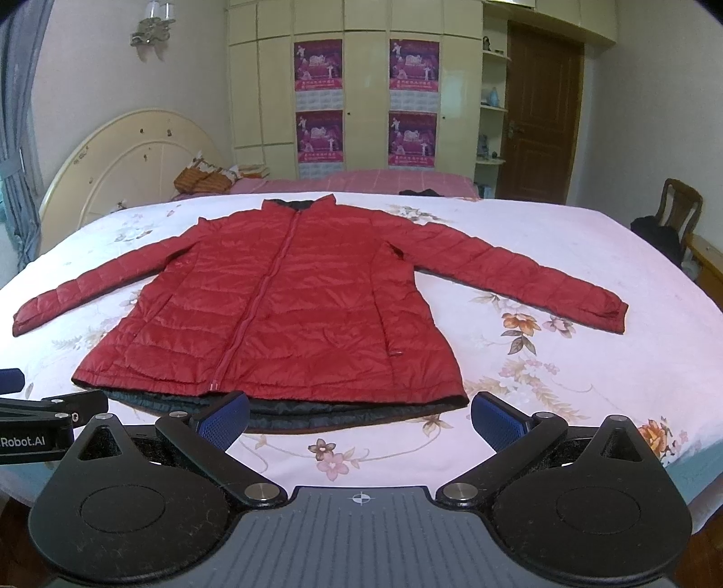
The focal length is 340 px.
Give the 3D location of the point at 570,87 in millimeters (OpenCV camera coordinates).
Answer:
(1894, -2100, 2148)

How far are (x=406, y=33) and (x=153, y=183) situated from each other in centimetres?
207.5

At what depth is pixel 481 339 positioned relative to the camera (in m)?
0.40

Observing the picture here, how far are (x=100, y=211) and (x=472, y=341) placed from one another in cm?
170.5

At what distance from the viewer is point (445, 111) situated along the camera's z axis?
7.349ft

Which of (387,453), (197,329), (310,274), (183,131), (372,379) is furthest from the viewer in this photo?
(183,131)

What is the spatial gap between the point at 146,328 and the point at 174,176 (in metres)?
1.84

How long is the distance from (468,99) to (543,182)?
1.19 metres

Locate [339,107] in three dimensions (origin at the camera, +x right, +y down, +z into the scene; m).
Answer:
(-0.206, -1.635, 2.297)

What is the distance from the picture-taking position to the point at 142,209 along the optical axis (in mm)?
1000

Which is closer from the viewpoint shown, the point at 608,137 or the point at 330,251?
the point at 330,251

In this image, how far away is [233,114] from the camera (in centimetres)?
232.8

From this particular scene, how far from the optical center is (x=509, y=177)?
2.80 m

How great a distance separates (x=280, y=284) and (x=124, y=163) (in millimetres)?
1568

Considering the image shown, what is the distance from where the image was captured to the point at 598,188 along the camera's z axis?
2.42 meters

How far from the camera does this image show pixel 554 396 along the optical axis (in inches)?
12.27

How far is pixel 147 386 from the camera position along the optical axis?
333 millimetres

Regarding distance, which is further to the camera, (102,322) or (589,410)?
(102,322)

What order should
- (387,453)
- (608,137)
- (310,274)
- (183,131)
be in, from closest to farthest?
(387,453) < (310,274) < (183,131) < (608,137)

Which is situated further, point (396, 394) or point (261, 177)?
point (261, 177)

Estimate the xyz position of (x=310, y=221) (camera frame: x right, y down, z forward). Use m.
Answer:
(-0.122, -0.207, 0.722)

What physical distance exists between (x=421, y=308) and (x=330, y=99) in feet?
8.21

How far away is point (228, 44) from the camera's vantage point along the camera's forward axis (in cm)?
193.6
